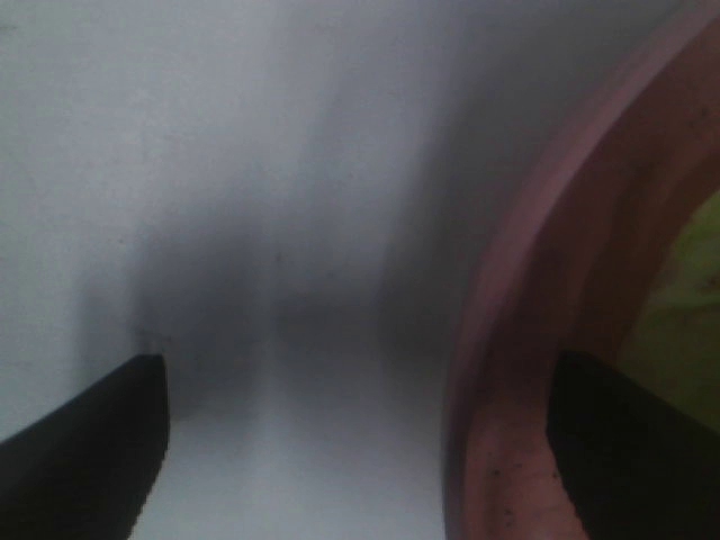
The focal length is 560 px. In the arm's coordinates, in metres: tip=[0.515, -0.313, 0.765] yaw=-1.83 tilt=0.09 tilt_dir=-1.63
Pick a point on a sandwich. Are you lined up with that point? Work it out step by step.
Sandwich: at (699, 280)
Going straight down, the gripper lands at: (355, 368)
Error right in the picture ≈ 0.066 m
Error up in the picture ≈ 0.027 m
Picture right, in the arm's axes = (cos(yaw), sin(yaw)) = (cos(-1.83), sin(-1.83)) = (-0.256, -0.967)
Picture up, in the arm's axes = (-sin(yaw), cos(yaw)) = (0.967, -0.256)
Move = error right * picture right + error up * picture up = 0.066 * (-0.256, -0.967) + 0.027 * (0.967, -0.256) = (0.009, -0.071) m
New position = tip + move = (0.515, -0.313) + (0.009, -0.071) = (0.524, -0.384) m
Length of the move = sqrt(0.009^2 + (-0.071)^2) = 0.072 m
Lined up (within 0.02 m)? 0.072 >= 0.02, so no
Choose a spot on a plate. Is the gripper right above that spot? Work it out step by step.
Plate: at (506, 372)
Going straight down, the gripper lands at: (355, 368)
Error right in the picture ≈ 0.031 m
Error up in the picture ≈ 0.005 m
Picture right, in the arm's axes = (cos(yaw), sin(yaw)) = (cos(-1.83), sin(-1.83)) = (-0.256, -0.967)
Picture up, in the arm's axes = (-sin(yaw), cos(yaw)) = (0.967, -0.256)
Move = error right * picture right + error up * picture up = 0.031 * (-0.256, -0.967) + 0.005 * (0.967, -0.256) = (-0.003, -0.031) m
New position = tip + move = (0.515, -0.313) + (-0.003, -0.031) = (0.512, -0.344) m
Length of the move = sqrt((-0.003)^2 + (-0.031)^2) = 0.031 m
Lined up (within 0.02 m)? 0.031 >= 0.02, so no
